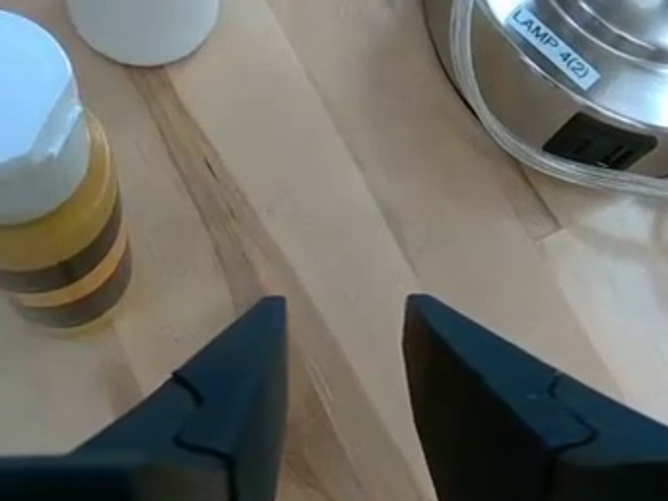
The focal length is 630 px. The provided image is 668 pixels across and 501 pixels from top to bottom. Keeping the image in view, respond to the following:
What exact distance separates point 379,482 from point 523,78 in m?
0.128

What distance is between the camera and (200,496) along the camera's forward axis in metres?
0.049

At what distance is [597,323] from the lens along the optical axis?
21.0cm

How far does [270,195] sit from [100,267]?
7.7 centimetres

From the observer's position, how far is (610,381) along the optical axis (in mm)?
204

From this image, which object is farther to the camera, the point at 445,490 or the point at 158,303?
the point at 158,303

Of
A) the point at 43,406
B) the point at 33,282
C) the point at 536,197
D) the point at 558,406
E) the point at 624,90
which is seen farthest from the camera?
the point at 536,197

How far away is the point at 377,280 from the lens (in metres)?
0.197

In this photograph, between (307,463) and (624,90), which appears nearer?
(307,463)

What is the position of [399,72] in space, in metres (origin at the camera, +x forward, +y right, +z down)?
(0.224, 0.023, -0.063)

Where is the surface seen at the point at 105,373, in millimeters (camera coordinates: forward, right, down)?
(170, -62, 33)

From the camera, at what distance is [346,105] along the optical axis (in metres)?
0.215

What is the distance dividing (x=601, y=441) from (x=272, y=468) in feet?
0.144

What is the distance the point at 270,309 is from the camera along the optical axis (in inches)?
3.89

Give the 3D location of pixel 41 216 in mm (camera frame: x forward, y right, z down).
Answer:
(101, -48, -6)

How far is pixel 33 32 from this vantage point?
88 mm

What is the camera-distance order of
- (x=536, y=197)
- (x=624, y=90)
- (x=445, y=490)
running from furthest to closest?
(x=536, y=197)
(x=624, y=90)
(x=445, y=490)

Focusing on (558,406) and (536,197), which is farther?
(536,197)

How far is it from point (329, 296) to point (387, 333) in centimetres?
2.1

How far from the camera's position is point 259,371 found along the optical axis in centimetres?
7.6

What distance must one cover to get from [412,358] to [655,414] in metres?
0.138

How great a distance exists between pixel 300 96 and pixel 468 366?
15.1 centimetres

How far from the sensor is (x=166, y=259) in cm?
18.3
